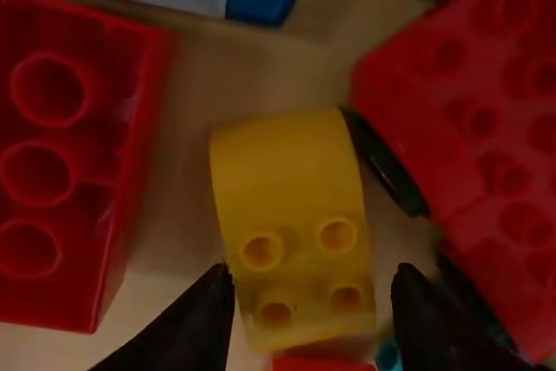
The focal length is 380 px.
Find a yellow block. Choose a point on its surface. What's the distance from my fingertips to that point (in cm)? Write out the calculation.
Where the fingertips would meet: pixel (310, 285), depth ≈ 9.5 cm
Yellow block: pixel (291, 208), depth ≈ 8.2 cm
Forward = object depth − fingertip depth = 8.2 − 9.5 = -1.3 cm
Right of the fingertips ≈ -0.4 cm
Down from the fingertips ≈ -2.1 cm
Straight-line distance = √(forward² + right² + down²) = √((-1.3)² + (-0.4)² + (-2.1)²) = 2.5 cm
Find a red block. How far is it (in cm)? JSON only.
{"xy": [80, 72], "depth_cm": 6.9}
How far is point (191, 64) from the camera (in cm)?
9.2
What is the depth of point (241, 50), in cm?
9.3
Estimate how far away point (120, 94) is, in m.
0.077
